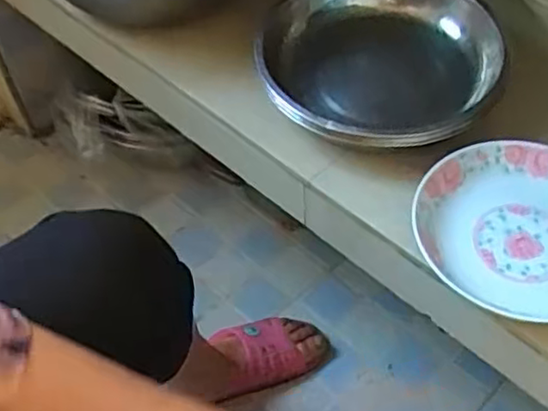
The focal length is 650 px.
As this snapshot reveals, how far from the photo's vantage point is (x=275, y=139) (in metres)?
0.607

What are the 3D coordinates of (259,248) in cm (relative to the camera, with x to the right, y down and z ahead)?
(-2.1, 6.8, 99.5)

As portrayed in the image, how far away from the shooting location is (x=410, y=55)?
2.190ft

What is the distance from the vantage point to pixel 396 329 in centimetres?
90.6

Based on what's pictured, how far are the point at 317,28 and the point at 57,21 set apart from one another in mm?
329

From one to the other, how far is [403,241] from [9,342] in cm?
30.6

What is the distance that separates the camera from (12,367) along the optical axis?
33.9cm

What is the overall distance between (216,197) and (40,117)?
34.0cm

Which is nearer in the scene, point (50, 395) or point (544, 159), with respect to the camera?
point (50, 395)

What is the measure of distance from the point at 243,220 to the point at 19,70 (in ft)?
1.395

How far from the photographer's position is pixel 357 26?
2.229ft

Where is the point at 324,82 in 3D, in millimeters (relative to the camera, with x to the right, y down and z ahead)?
(53, -123, 664)

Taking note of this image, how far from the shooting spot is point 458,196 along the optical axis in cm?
53.5

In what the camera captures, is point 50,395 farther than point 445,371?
No

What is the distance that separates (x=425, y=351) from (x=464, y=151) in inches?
16.79

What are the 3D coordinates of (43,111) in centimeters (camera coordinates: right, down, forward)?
(-37.8, -15.2, 113.9)

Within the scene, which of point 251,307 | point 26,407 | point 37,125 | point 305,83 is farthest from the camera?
point 37,125

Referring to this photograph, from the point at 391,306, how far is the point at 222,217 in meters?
0.300

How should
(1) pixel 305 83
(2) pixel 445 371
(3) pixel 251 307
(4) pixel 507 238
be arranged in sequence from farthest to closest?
(3) pixel 251 307, (2) pixel 445 371, (1) pixel 305 83, (4) pixel 507 238

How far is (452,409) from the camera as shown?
826 mm

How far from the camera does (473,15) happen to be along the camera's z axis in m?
0.636

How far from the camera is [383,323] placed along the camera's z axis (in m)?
0.916
